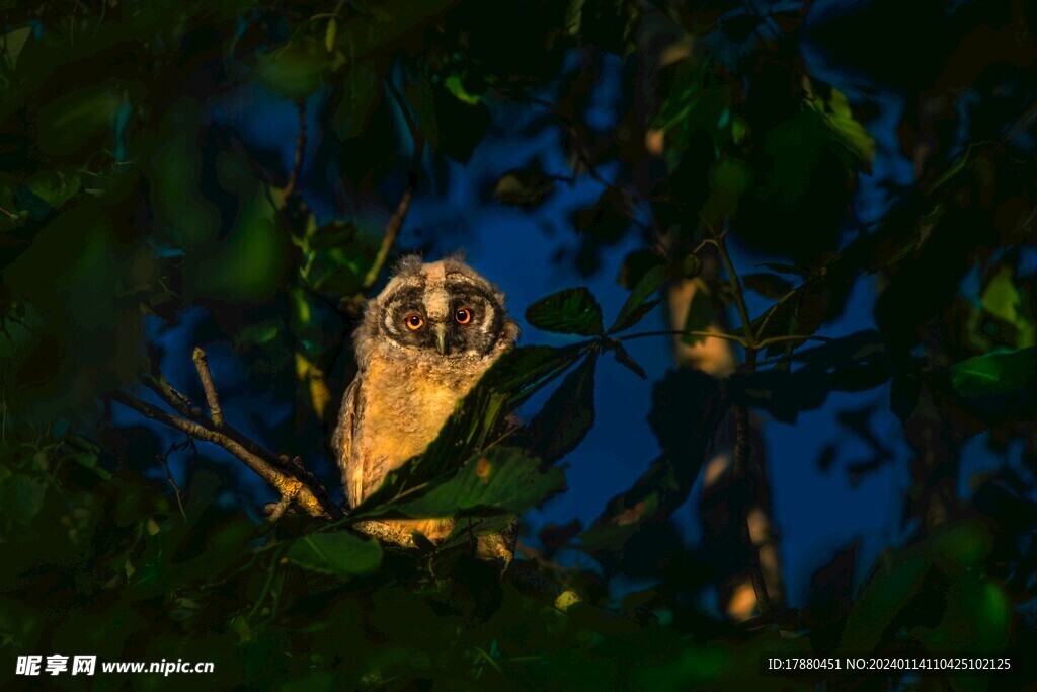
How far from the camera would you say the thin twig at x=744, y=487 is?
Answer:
Around 79.8 centimetres
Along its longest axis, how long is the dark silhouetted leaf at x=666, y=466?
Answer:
Around 12.4 centimetres
